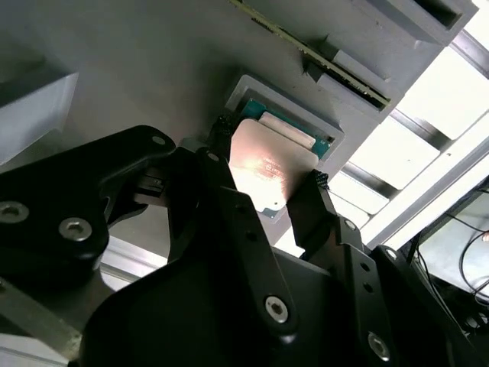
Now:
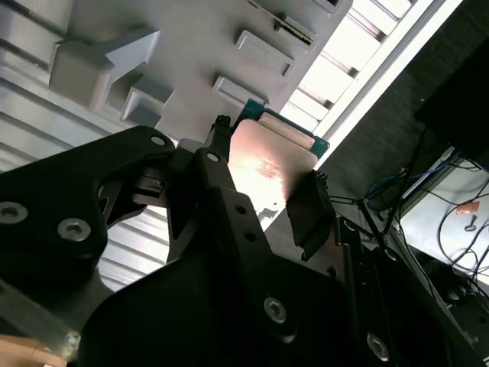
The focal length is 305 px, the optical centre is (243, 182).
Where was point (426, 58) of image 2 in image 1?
hidden
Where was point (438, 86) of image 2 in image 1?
hidden
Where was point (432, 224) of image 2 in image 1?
[454, 251]
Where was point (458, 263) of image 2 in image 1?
[482, 291]
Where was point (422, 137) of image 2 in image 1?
hidden
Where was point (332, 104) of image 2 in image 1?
[397, 191]
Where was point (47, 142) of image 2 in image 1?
out of view
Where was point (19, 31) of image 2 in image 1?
out of view
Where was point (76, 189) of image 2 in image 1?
on the gripper
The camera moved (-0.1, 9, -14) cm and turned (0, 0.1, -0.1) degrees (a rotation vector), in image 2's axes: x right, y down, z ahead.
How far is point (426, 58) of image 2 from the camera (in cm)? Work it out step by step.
Match in image 1: hidden, so can't triangulate
Estimated depth ≈ 109.2 cm
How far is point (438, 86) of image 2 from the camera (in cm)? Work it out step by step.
Match in image 1: hidden, so can't triangulate
Estimated depth ≈ 114.9 cm
